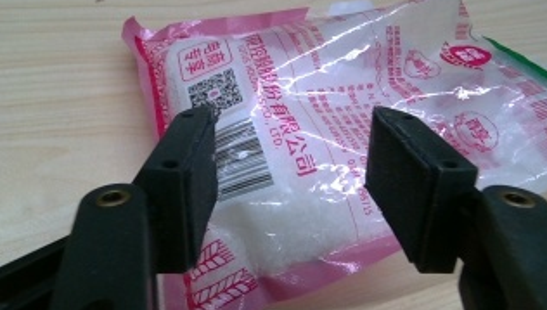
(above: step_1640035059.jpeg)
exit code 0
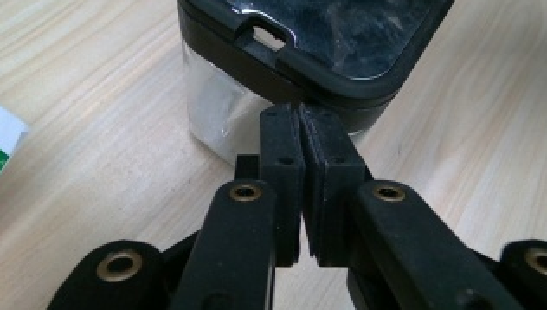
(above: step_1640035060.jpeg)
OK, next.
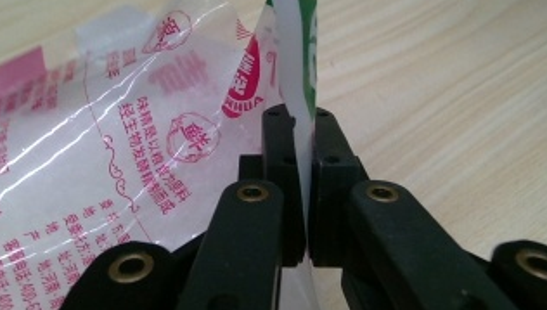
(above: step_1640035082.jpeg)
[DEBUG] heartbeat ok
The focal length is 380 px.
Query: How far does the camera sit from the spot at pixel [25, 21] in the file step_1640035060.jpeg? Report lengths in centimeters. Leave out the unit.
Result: 19.2
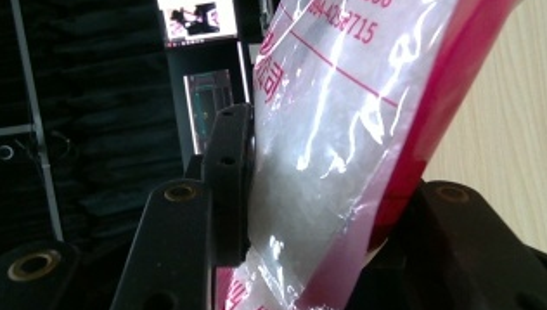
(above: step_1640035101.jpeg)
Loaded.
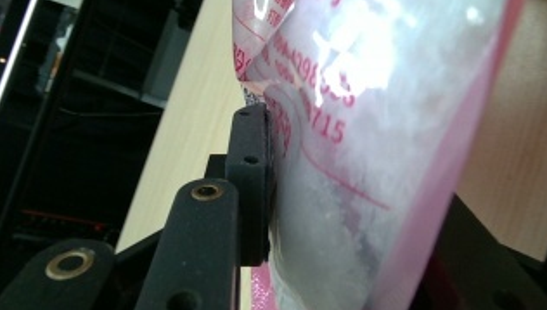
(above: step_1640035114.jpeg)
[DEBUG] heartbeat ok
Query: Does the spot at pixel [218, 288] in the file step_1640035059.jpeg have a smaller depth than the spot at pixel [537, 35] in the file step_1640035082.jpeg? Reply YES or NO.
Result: YES
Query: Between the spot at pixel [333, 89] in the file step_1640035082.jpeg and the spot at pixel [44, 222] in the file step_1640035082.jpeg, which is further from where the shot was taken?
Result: spot at pixel [333, 89] in the file step_1640035082.jpeg
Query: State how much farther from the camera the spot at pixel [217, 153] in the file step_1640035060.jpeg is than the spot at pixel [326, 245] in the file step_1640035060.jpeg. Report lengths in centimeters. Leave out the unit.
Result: 8.7
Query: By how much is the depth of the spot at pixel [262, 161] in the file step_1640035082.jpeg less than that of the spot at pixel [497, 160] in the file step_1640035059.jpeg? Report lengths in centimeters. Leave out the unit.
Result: 6.5
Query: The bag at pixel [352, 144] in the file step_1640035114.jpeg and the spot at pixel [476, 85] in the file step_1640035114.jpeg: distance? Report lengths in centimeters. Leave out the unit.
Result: 2.2
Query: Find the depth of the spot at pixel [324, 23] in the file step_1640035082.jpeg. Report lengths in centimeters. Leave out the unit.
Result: 19.3
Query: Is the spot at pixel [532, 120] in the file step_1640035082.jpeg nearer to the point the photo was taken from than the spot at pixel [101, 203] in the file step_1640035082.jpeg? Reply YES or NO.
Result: NO
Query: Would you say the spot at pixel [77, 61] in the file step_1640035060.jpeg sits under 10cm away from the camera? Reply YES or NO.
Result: NO
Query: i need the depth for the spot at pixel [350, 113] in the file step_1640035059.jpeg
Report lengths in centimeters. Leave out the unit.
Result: 16.1
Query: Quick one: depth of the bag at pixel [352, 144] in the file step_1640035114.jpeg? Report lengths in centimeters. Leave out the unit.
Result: 6.4
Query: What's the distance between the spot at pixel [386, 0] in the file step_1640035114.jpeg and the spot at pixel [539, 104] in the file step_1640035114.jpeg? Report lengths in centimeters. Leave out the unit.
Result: 12.0
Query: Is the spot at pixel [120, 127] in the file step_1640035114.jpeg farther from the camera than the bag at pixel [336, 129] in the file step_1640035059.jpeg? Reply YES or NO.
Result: YES
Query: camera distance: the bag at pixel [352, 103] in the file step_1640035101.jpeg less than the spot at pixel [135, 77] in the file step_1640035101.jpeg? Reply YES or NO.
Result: YES
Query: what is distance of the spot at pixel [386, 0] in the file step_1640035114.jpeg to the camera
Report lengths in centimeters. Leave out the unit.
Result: 5.5
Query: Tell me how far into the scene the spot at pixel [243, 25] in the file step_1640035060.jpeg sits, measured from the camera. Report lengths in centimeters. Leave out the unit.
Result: 9.9
